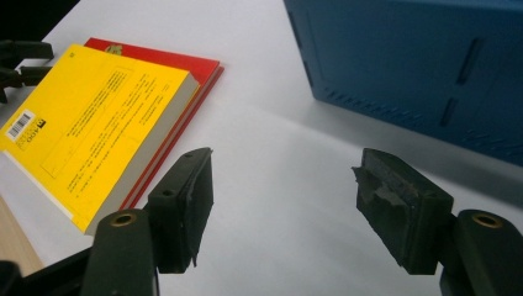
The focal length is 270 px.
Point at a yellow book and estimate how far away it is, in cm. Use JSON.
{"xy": [84, 132], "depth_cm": 24.1}
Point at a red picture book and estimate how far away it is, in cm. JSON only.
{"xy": [206, 69], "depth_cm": 24.7}
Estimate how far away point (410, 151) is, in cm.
16.2
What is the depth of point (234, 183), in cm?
19.5
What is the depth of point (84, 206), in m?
0.20
